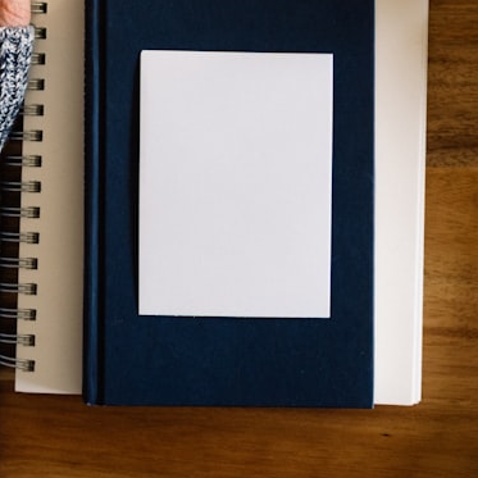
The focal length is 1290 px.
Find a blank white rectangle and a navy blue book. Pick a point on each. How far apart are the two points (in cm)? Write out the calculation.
Blank white rectangle: pixel (236, 183), depth ≈ 62.3 cm
Navy blue book: pixel (199, 283), depth ≈ 62.4 cm
Gap across the image ≈ 5.2 cm
Depth gap = 62.4 − 62.3 = 0.1 cm
Straight-line distance = √(gap across the image² + depth gap²) = √(5.2² + 0.1²) = 5.2 cm
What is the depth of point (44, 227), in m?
0.64
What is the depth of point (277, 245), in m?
0.62
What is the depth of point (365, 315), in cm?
62.4
